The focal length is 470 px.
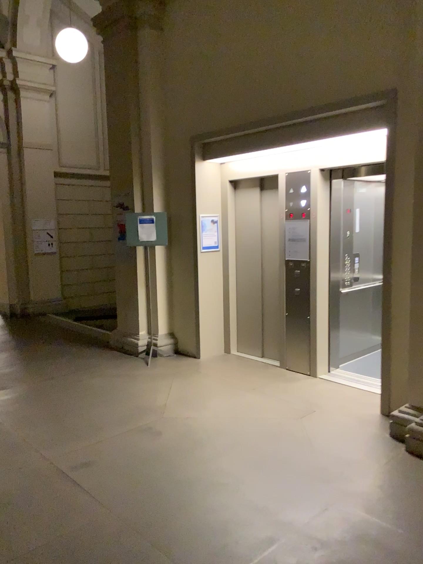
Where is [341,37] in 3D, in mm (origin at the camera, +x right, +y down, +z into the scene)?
(1118, -2035, 3990)

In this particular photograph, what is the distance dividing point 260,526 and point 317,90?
3.53m

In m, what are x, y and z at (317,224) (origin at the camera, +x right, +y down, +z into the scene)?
(1.13, -0.54, 4.94)

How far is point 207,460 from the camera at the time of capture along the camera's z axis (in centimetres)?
326

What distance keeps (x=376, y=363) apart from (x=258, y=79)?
10.4 ft

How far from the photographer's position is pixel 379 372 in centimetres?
405

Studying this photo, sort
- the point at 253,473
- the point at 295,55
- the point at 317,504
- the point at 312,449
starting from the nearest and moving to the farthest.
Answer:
the point at 317,504, the point at 253,473, the point at 312,449, the point at 295,55

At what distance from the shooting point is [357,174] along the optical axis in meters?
4.78

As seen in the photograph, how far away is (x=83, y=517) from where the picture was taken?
2.65 m

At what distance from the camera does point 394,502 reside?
275 cm

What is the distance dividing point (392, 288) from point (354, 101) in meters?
1.61

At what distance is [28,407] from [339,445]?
2.73 meters

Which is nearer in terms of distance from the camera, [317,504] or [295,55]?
[317,504]

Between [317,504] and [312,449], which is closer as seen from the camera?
[317,504]

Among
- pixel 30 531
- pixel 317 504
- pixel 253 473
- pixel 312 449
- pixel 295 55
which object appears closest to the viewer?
pixel 30 531

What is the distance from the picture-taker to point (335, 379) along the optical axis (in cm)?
491

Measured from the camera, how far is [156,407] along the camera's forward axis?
166 inches

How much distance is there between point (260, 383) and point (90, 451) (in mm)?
2023

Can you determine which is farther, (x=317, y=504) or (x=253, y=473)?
(x=253, y=473)

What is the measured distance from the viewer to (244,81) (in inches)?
189

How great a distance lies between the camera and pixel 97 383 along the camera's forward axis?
484cm

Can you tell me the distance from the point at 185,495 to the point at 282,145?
10.8 feet

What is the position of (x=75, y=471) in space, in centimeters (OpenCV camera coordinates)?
(-91, 132, 314)
